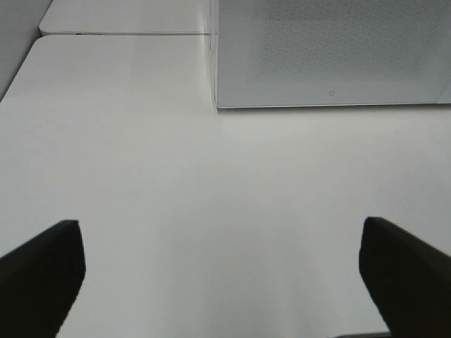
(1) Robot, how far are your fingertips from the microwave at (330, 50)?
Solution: That's about 40.1 cm.
